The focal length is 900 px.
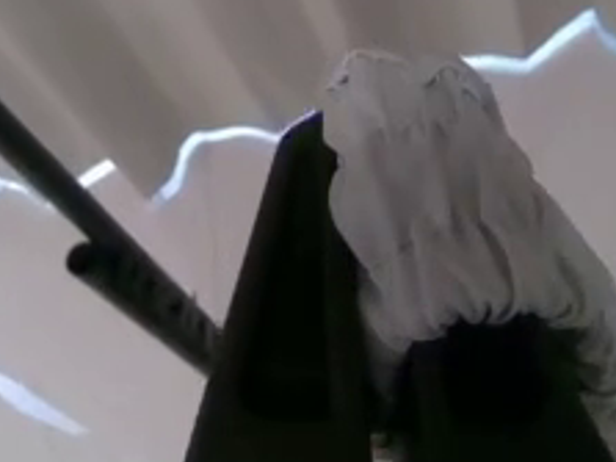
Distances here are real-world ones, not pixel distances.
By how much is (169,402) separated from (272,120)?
18.36 inches

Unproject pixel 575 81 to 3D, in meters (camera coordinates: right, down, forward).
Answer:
(0.411, -0.230, 1.375)

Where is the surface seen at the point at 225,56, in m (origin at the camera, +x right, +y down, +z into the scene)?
(-0.122, -0.259, 1.314)

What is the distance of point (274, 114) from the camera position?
1.436 meters

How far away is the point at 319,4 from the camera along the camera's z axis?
121.8 centimetres

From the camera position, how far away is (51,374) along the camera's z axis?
55.31 inches

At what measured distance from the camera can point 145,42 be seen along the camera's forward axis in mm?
1301

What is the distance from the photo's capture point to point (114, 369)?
4.532ft

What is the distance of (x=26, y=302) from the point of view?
57.99 inches

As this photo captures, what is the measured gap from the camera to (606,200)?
128.8 centimetres

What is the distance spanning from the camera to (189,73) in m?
1.364

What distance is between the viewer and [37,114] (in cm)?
136.7

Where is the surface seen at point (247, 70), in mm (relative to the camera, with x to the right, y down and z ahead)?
(-91, -243, 1343)
